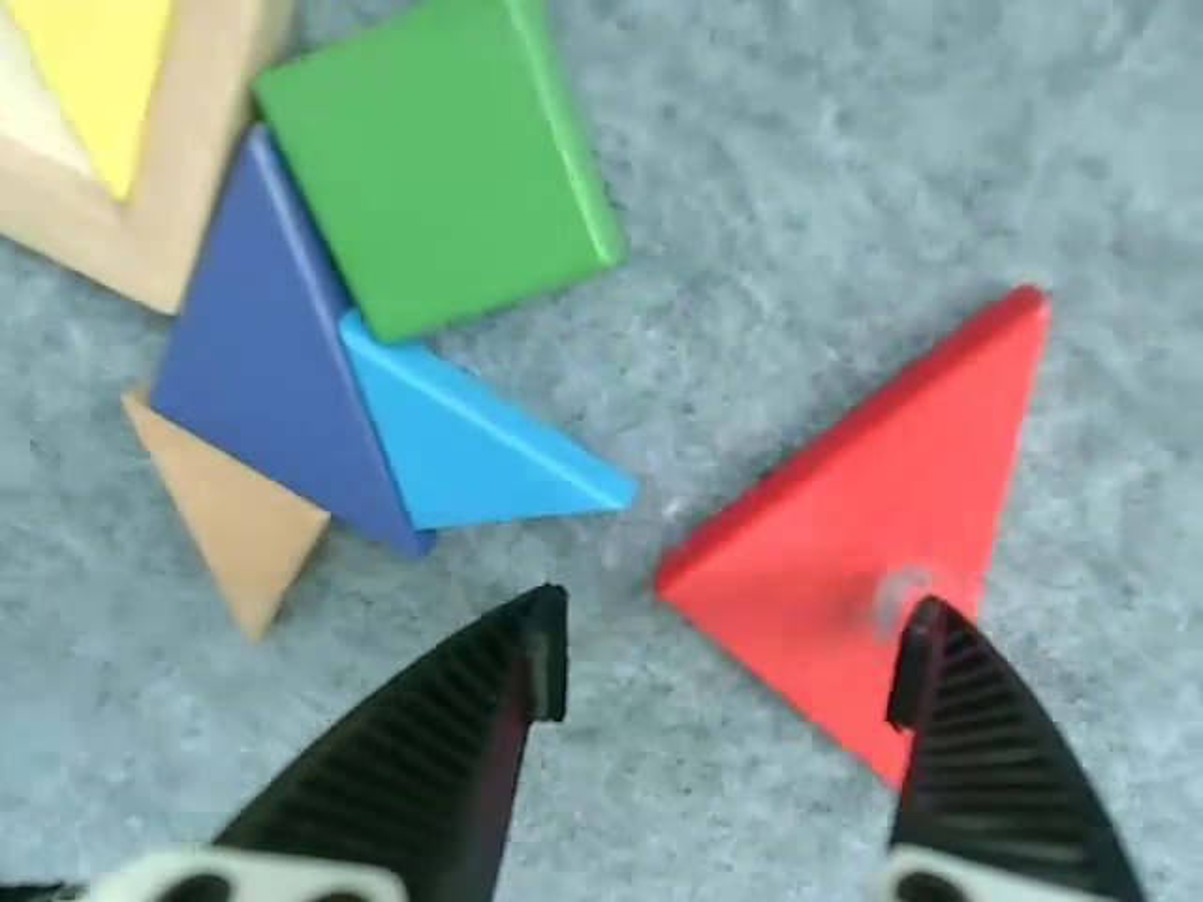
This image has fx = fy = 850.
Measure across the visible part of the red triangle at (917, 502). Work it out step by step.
Actual size ≈ 6.5 cm
Edge pixels: (769, 685), (1040, 351)
Size in the image = √((1040 - 769)² + (685 - 351)²) = 430 px
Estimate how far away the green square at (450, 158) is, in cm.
10.7
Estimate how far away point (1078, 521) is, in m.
0.126
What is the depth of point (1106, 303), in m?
0.111
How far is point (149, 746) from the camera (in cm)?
17.4
